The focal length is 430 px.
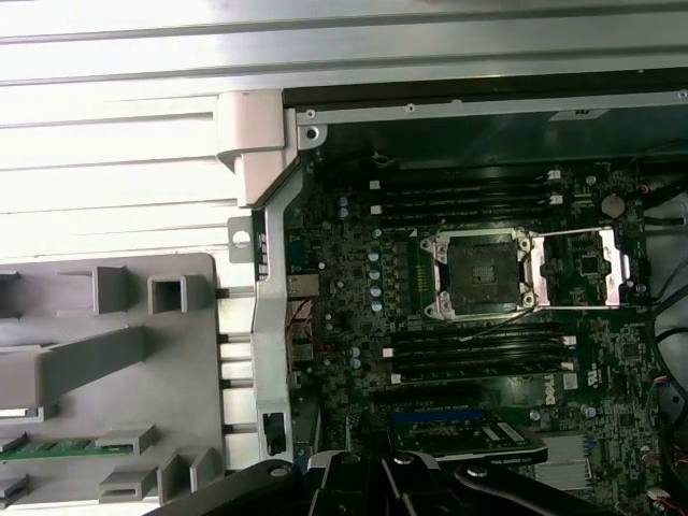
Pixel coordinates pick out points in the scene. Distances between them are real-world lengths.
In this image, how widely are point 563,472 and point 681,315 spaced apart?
0.172m

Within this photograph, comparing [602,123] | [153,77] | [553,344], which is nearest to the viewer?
[602,123]

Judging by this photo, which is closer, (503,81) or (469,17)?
(503,81)

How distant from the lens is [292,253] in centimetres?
35.0

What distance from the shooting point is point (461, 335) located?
13.91 inches

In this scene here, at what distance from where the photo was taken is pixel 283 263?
0.728ft

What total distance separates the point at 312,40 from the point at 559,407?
0.386 meters

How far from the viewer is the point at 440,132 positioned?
0.813 ft

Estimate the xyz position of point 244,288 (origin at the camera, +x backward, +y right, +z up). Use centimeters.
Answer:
(-37.6, -8.6, -2.3)

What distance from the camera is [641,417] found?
1.166 ft

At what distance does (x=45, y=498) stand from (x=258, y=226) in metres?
0.335

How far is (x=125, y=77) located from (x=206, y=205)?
0.139 metres

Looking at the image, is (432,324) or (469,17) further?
(469,17)

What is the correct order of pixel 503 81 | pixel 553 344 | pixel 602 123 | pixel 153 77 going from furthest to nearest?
pixel 153 77, pixel 553 344, pixel 602 123, pixel 503 81

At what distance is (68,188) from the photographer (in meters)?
0.378

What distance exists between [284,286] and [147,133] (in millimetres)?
249

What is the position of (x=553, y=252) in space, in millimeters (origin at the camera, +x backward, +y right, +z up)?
(-359, 179, 9)

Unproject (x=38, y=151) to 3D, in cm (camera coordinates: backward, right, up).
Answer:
(-37.9, -27.3, 10.0)

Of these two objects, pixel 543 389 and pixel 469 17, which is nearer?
pixel 543 389

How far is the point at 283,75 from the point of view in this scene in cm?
38.3

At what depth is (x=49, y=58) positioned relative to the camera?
0.382 metres

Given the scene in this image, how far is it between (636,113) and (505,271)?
15.7 centimetres

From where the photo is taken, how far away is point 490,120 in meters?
0.226
